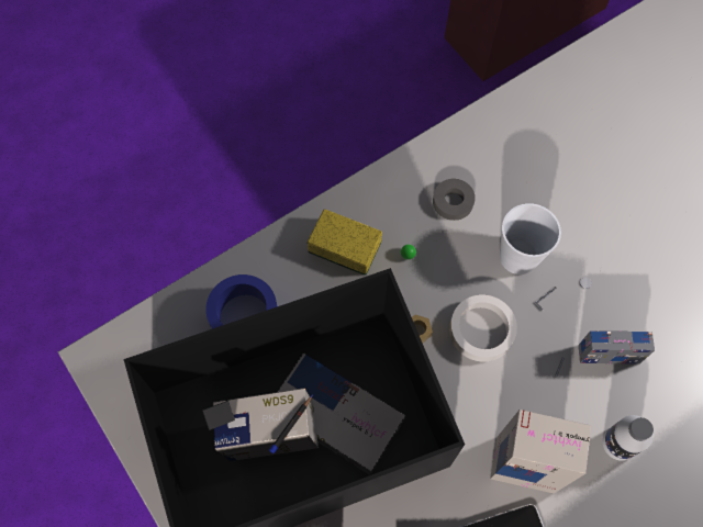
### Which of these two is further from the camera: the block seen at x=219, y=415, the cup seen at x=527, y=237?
The cup, I'd say.

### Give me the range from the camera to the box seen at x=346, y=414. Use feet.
The depth is 4.0 feet.

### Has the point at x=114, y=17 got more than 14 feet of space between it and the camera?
nope

